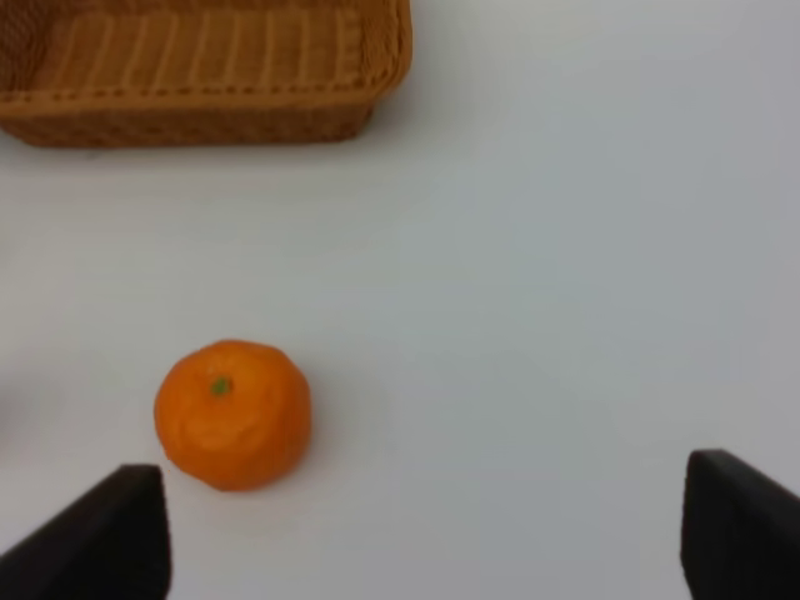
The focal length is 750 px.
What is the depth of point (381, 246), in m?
0.458
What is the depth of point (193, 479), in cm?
37.8
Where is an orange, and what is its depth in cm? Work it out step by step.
Position in the image: (233, 414)
Opposite edges: (154, 415), (310, 415)
Span in the image = 310 − 154 = 156 px
Physical span ≈ 7.2 cm
Distance = focal length × physical span ÷ span in the image = 750 × 7.2 ÷ 156 = 34.6 cm
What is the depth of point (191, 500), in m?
0.373
